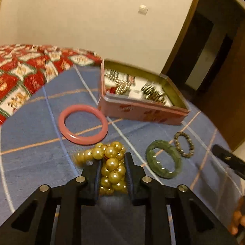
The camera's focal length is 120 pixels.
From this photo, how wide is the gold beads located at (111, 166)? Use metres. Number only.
0.010
